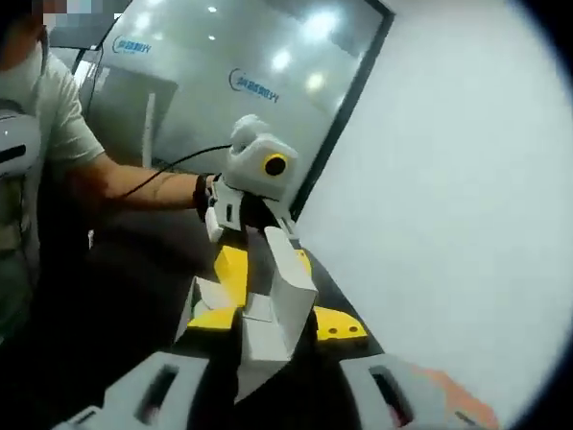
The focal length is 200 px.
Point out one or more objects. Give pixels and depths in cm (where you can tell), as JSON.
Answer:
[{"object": "box", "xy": [261, 315], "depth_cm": 12.5}, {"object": "frosted glass partition", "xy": [193, 62]}]

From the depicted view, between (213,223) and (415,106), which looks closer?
(213,223)

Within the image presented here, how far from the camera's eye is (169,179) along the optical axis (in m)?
0.293

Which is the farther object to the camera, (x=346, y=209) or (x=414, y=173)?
(x=346, y=209)

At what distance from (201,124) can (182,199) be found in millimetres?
615

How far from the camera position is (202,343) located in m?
0.066

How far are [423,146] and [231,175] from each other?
59.5 cm

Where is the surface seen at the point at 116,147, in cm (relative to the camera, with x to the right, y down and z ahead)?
(-77.3, -31.2, 64.7)

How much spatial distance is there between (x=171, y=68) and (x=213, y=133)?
1.246 ft

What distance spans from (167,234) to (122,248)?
0.141 meters

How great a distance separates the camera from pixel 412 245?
18.40 inches

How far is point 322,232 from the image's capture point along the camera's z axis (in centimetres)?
82.2

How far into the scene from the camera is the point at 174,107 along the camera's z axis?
26.78 inches

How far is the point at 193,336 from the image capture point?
0.070 metres

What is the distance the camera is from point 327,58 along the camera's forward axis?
75.7 centimetres

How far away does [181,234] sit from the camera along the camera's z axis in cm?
48.0

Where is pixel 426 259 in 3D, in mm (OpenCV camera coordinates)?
(357, 113, 418)

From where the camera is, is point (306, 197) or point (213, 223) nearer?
point (213, 223)
